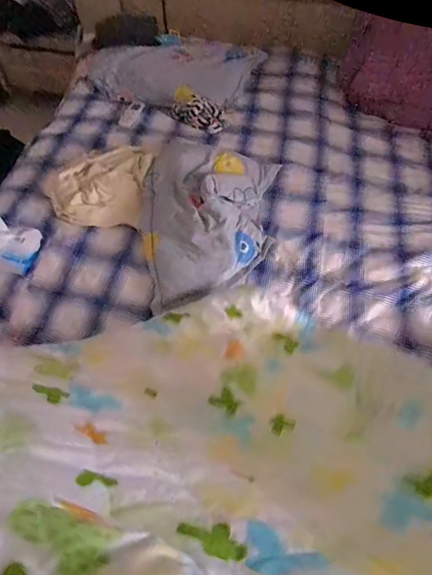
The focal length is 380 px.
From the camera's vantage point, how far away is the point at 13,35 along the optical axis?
1935 mm

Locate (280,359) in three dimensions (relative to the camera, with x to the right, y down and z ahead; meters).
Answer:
(0.141, 0.158, 0.826)

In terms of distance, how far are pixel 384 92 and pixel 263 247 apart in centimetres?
92.9

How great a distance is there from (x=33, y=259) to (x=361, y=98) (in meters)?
1.387

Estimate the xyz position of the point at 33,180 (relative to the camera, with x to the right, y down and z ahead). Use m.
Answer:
(-0.588, -0.345, 1.214)

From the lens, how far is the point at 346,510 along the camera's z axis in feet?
1.473

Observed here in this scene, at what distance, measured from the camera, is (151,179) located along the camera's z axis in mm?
1171

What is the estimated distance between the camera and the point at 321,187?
125.7cm

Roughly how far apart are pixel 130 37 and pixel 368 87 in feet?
3.447

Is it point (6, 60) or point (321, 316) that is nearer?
point (321, 316)

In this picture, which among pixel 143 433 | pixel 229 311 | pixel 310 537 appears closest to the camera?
pixel 310 537

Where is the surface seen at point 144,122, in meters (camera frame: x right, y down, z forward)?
(-0.273, -0.631, 1.444)

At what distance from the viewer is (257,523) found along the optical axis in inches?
16.01

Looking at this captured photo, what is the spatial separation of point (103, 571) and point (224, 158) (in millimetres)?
1116

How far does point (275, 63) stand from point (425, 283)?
1205mm

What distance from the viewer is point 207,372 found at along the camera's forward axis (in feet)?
2.538

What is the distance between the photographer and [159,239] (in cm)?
105.9

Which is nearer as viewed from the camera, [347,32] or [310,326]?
[310,326]

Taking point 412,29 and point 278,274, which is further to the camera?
point 412,29

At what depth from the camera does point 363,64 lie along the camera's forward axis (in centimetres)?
151.2

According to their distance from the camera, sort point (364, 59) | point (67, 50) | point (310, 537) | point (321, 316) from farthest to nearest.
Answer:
point (67, 50) → point (364, 59) → point (321, 316) → point (310, 537)

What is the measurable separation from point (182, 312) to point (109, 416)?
0.351 metres

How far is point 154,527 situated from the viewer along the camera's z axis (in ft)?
1.254
